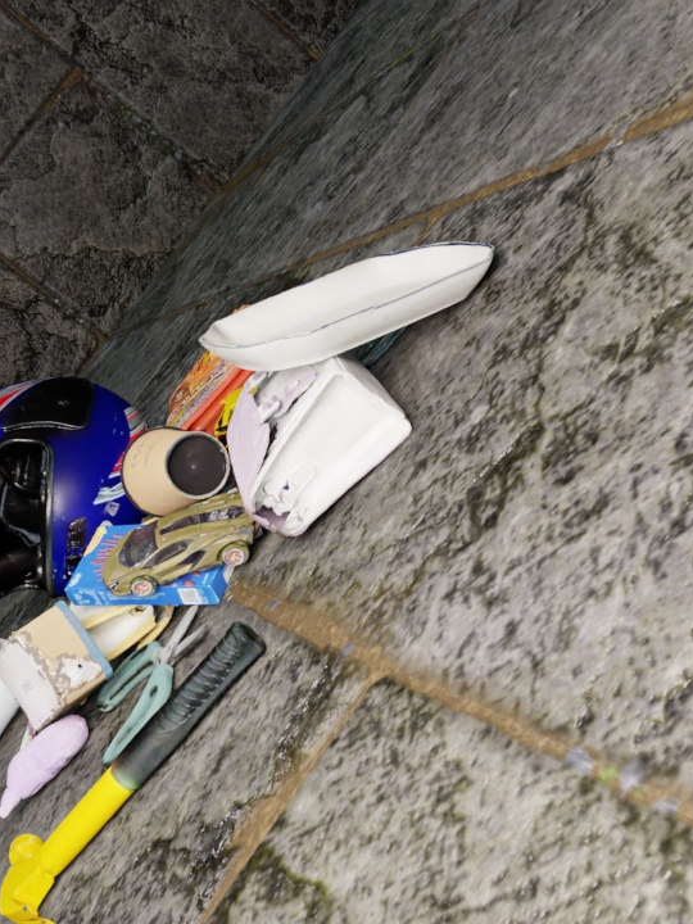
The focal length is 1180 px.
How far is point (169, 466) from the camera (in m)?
1.076
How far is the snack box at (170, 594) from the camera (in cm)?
108.7
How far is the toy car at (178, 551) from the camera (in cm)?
103.9
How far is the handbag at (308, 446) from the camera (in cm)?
100.7
